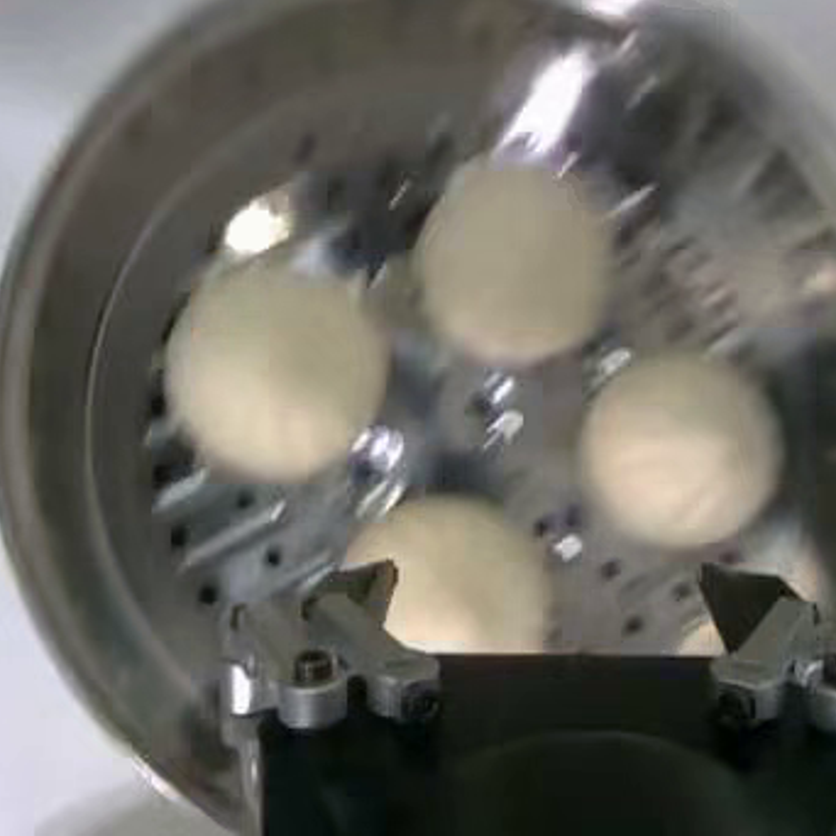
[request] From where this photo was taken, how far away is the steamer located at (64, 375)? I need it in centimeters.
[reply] 24.9 cm
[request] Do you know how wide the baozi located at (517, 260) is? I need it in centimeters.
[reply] 7.5 cm
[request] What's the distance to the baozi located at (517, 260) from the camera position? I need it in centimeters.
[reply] 29.4 cm
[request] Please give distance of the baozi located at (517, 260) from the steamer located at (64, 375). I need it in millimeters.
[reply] 155 mm
